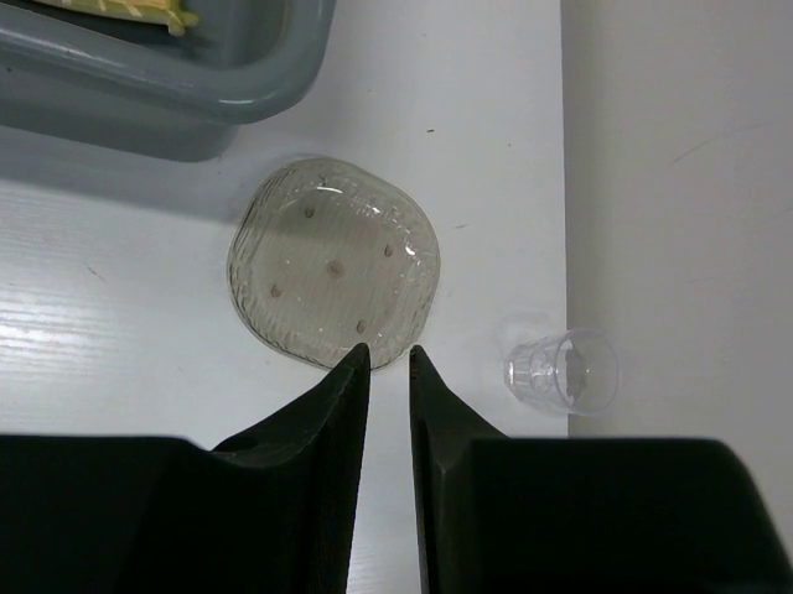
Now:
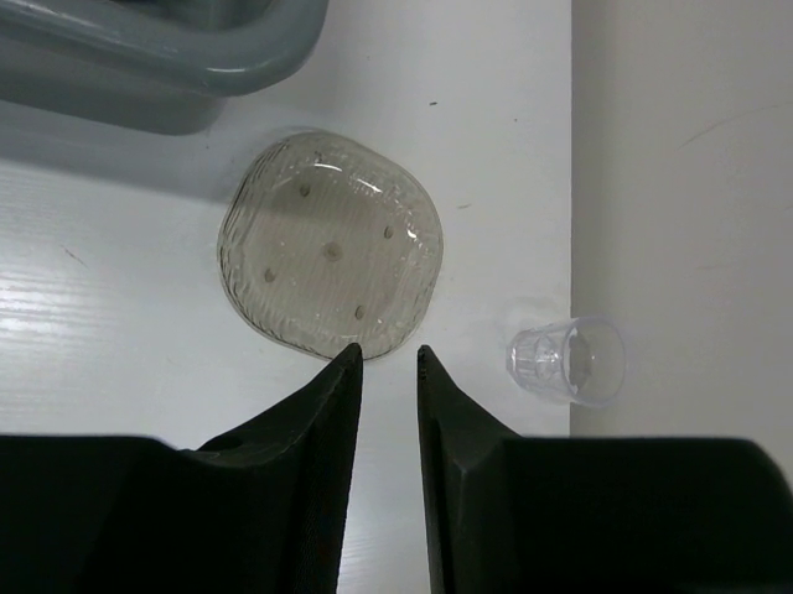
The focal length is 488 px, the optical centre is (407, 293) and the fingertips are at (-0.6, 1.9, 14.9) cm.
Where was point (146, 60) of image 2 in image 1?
[167, 94]
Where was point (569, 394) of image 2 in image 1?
[565, 405]
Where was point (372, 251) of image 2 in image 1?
[373, 268]
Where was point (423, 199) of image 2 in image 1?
[421, 220]
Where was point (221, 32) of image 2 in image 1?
[232, 69]
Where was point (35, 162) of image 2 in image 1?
[63, 188]
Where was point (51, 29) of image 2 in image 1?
[86, 69]
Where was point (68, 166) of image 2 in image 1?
[93, 191]
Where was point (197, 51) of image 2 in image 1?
[211, 85]
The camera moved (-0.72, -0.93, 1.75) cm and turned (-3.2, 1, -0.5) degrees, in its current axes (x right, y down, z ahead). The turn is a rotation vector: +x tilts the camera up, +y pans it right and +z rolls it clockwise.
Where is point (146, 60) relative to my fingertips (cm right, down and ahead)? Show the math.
Match in image 1: (167, 94)
Lens distortion: small
Corrected for the turn = (167, 94) rotated by (3.2, -1, 0.5) degrees = (152, 57)
Parallax in x = 152 - 146 = 6 px, too small to triangulate
Depth ≈ 16.3 cm
Right of the camera = (x - centre x) × depth / focal length = (146 - 407) × 16.3 / 488 = -8.7 cm
Down from the camera = (y - centre y) × depth / focal length = (60 - 293) × 16.3 / 488 = -7.8 cm
Offset = (right, down, depth) - fingertips = (-8.7, -7.8, 16.3) - (-0.6, 1.9, 14.9) = (-8.1, -9.7, 1.4) cm
Between the fingers? no
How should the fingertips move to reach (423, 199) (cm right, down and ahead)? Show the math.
Match in image 1: (421, 220)
Lens distortion: small
Corrected for the turn = (421, 220) rotated by (3.2, -1, 0.5) degrees = (413, 192)
Parallax in x = 413 - 423 = -10 px
Pixels from centre = 413 - 407 = 6 px
Depth = (focal length × move right - pixels from centre × move ahead) / parallax = (488 × (-0.72) - 6 × 1.75) / (-10) = (-351.36 - 10.5) / (-10) = -361.86 / (-10) = 36.2 cm
Right of the camera = (x - centre x) × depth / focal length = (423 - 407) × 36.2 / 488 = 1.2 cm
Down from the camera = (y - centre y) × depth / focal length = (199 - 293) × 36.2 / 488 = -7.0 cm
Offset = (right, down, depth) - fingertips = (1.2, -7.0, 36.2) - (-0.6, 1.9, 14.9) = (1.8, -8.9, 21.3) cm
Between the fingers? no
